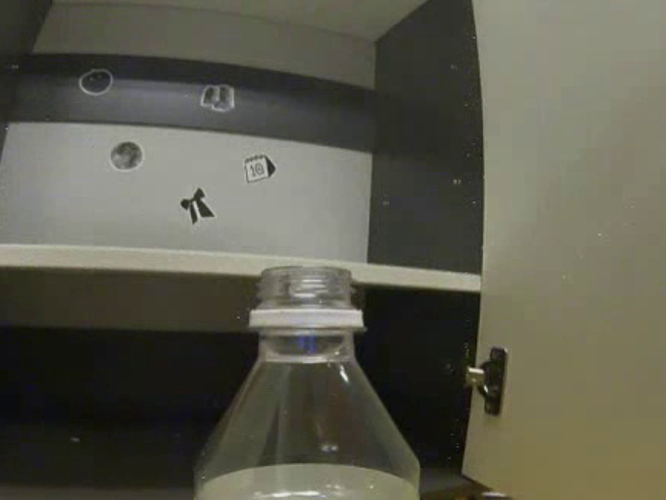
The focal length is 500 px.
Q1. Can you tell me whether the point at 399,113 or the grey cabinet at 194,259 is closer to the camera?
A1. The grey cabinet at 194,259.

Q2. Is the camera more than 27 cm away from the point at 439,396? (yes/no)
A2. Yes.

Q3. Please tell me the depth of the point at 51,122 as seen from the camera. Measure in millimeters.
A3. 503 mm.

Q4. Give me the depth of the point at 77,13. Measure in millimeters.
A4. 525 mm.

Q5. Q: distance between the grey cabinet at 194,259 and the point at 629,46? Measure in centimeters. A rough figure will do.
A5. 35 cm.

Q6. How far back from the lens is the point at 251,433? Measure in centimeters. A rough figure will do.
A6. 11 cm.

